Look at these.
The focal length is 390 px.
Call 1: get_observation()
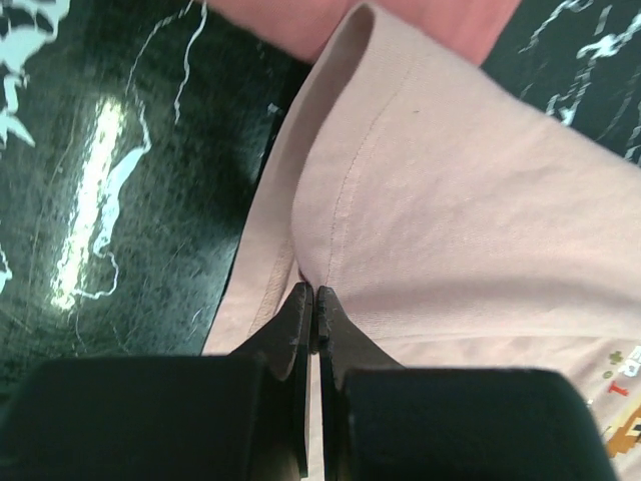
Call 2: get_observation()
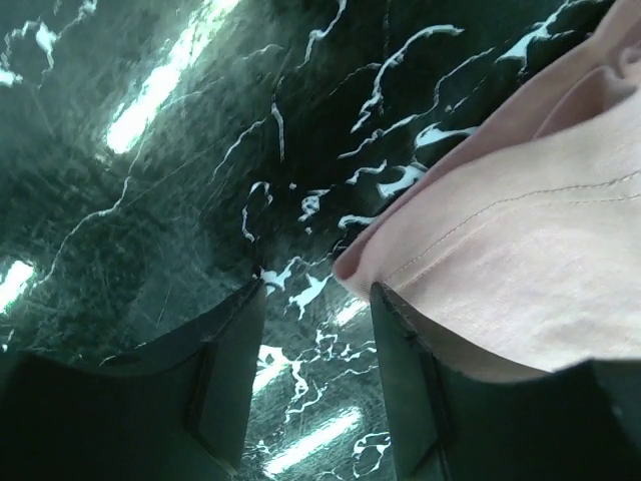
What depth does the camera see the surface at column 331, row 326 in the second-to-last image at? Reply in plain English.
From where the picture was taken, the surface at column 331, row 326 in the second-to-last image is about 0.099 m away.

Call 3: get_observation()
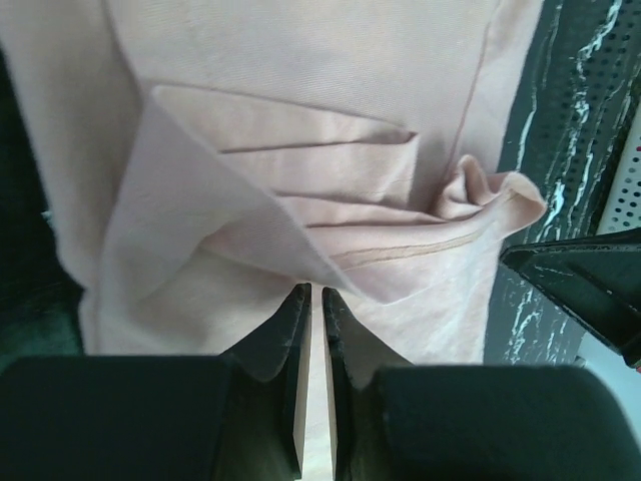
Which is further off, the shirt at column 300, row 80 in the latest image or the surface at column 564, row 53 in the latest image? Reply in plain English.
Between the shirt at column 300, row 80 in the latest image and the surface at column 564, row 53 in the latest image, the greater distance from the camera belongs to the surface at column 564, row 53 in the latest image.

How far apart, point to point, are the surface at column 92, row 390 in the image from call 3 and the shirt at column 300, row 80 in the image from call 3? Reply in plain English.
A straight line from the surface at column 92, row 390 in the image from call 3 to the shirt at column 300, row 80 in the image from call 3 would be 0.122 m long.

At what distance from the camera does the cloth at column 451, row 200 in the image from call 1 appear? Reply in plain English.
Relative to the camera, the cloth at column 451, row 200 in the image from call 1 sits at a depth of 0.190 m.

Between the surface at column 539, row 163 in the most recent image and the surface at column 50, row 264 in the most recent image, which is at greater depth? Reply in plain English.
Comparing how far the surface at column 539, row 163 in the most recent image and the surface at column 50, row 264 in the most recent image are from the camera, the farther is the surface at column 539, row 163 in the most recent image.

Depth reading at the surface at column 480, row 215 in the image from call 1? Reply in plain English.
From where the picture was taken, the surface at column 480, row 215 in the image from call 1 is about 0.199 m away.

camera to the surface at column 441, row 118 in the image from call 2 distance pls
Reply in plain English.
From the lens, the surface at column 441, row 118 in the image from call 2 is about 0.121 m away.

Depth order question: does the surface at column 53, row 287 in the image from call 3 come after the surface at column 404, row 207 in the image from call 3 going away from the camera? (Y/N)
N

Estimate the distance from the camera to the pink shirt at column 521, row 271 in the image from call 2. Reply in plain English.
The pink shirt at column 521, row 271 in the image from call 2 appears at a camera distance of 0.145 m.

